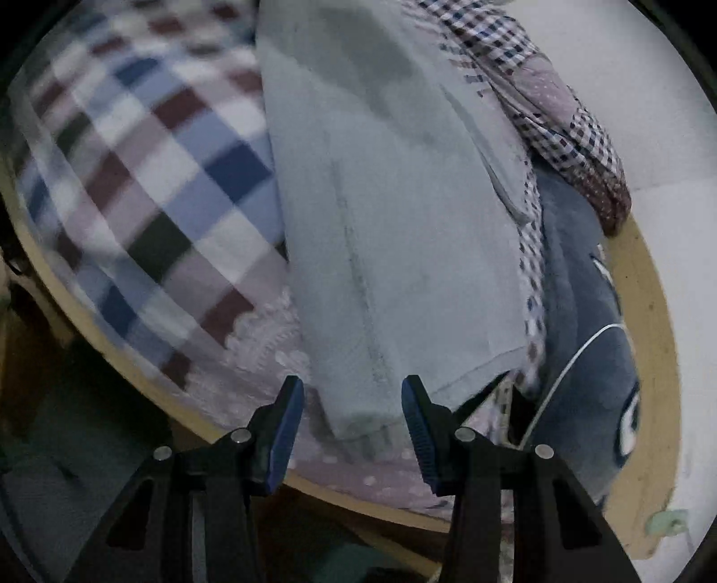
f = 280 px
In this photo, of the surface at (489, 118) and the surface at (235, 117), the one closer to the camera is the surface at (235, 117).
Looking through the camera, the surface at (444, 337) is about eighteen centimetres away.
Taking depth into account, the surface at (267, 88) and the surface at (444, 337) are twenty centimetres apart.
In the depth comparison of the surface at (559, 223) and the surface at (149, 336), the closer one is the surface at (149, 336).
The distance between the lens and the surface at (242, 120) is eleven centimetres.
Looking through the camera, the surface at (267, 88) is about eleven centimetres away.
